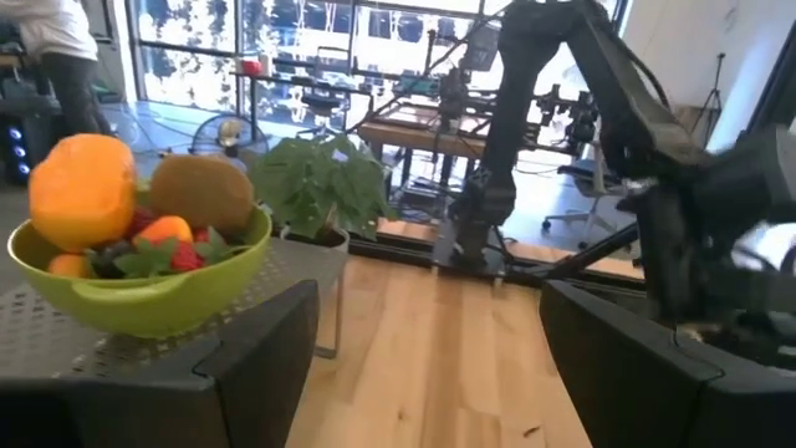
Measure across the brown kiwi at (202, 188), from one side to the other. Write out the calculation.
Actual size ≈ 5.4 cm
Edges: (195, 228), (208, 157)
Size in the image = √((208 − 195)² + (228 − 157)²) = 72 px
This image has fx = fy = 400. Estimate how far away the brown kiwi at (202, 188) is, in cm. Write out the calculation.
Distance from the camera = focal length × actual size ÷ size in the image = 400 × 5.4 ÷ 72 = 30.0 cm
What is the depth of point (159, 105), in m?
4.526
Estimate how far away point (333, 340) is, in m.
0.505
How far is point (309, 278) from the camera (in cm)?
37.6
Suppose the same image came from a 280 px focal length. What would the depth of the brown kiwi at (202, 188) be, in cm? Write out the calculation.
Distance from the camera = focal length × actual size ÷ size in the image = 280 × 5.4 ÷ 72 = 21.0 cm
